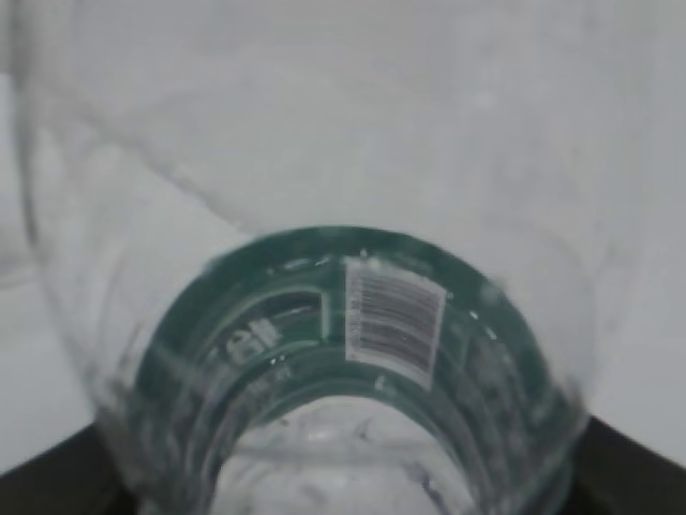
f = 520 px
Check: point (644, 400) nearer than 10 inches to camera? No.
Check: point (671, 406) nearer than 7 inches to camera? No.
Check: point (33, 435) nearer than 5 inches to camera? No.
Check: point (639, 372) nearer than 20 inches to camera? Yes.
